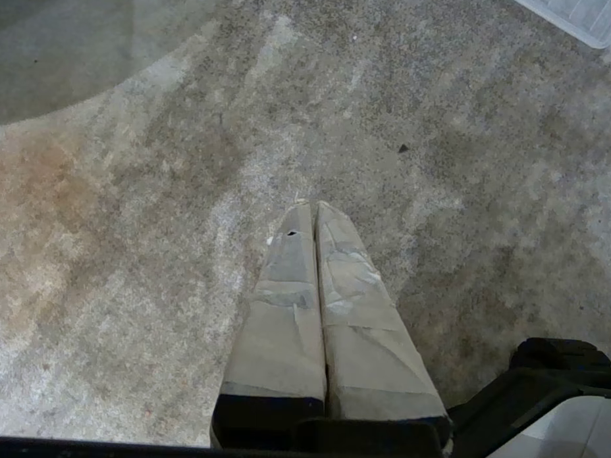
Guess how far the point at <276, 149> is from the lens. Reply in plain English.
Relative to the camera, the point at <276, 149> sits at a depth of 0.585m.

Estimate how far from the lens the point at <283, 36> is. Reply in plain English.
From the lens, the point at <283, 36> is about 0.593m away.

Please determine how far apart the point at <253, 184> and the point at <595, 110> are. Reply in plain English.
The distance separating the point at <253, 184> and the point at <595, 110> is roughly 0.479m.

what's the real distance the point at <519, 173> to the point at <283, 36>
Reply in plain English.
distance from the point at <519, 173> to the point at <283, 36> is roughly 0.374m

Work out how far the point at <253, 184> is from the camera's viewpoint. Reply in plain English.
From the lens, the point at <253, 184> is about 0.581m away.

